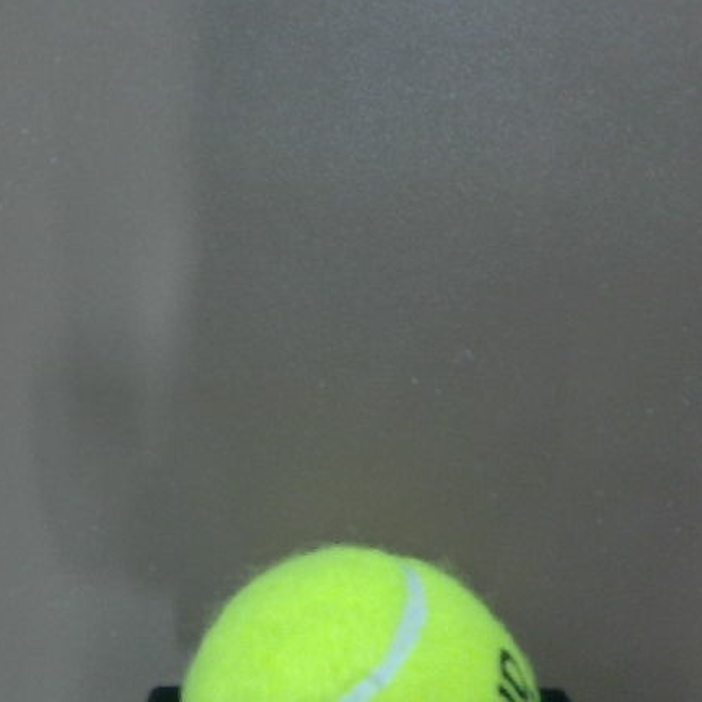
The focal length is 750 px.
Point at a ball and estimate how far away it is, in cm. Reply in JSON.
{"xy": [341, 624], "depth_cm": 12.3}
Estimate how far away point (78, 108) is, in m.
0.178
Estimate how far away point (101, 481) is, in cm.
18.1
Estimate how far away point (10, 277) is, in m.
0.181
